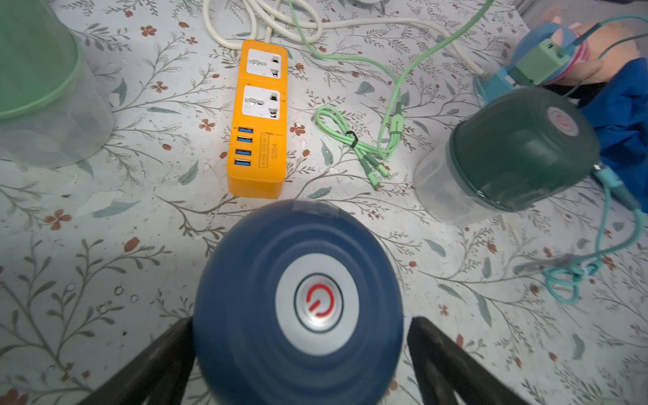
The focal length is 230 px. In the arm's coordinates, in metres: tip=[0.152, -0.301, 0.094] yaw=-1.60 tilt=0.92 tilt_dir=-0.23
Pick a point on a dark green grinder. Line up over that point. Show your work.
Dark green grinder: at (519, 154)
Going straight down, the gripper lands at: (308, 328)
Offset right in the picture: about 0.158 m
Offset up in the picture: about 0.104 m
Picture right, in the arm's axes = (cos(yaw), sin(yaw)) = (cos(-1.60), sin(-1.60)) = (-0.029, -1.000)
Picture up, in the arm's axes = (-sin(yaw), cos(yaw)) = (1.000, -0.029)
Move = offset right * picture right + offset up * picture up = 0.158 * (-0.029, -1.000) + 0.104 * (1.000, -0.029) = (0.099, -0.161) m
Goal = tip + move = (0.152, -0.301) + (0.099, -0.161) = (0.251, -0.462) m
Length of the move = sqrt(0.099^2 + (-0.161)^2) = 0.189 m
Lined up to begin with (within 0.02 m)? 0.189 >= 0.02, so no
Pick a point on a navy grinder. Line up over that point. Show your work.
Navy grinder: at (297, 297)
Going straight down, the gripper lands at: (308, 328)
Offset right in the picture: about -0.009 m
Offset up in the picture: about 0.011 m
Picture right, in the arm's axes = (cos(yaw), sin(yaw)) = (cos(-1.60), sin(-1.60)) = (-0.029, -1.000)
Picture up, in the arm's axes = (-sin(yaw), cos(yaw)) = (1.000, -0.029)
Move = offset right * picture right + offset up * picture up = -0.009 * (-0.029, -1.000) + 0.011 * (1.000, -0.029) = (0.011, 0.009) m
Goal = tip + move = (0.152, -0.301) + (0.011, 0.009) = (0.163, -0.292) m
Length of the move = sqrt(0.011^2 + 0.009^2) = 0.014 m
Lined up to begin with (within 0.02 m)? 0.014 < 0.02, so yes
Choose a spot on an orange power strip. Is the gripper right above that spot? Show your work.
Orange power strip: at (260, 115)
Going straight down, the gripper lands at: (308, 328)
Offset right in the picture: about -0.030 m
Offset up in the picture: about 0.155 m
Picture right, in the arm's axes = (cos(yaw), sin(yaw)) = (cos(-1.60), sin(-1.60)) = (-0.029, -1.000)
Picture up, in the arm's axes = (-sin(yaw), cos(yaw)) = (1.000, -0.029)
Move = offset right * picture right + offset up * picture up = -0.030 * (-0.029, -1.000) + 0.155 * (1.000, -0.029) = (0.156, 0.026) m
Goal = tip + move = (0.152, -0.301) + (0.156, 0.026) = (0.308, -0.275) m
Length of the move = sqrt(0.156^2 + 0.026^2) = 0.158 m
Lined up (within 0.02 m)? 0.158 >= 0.02, so no
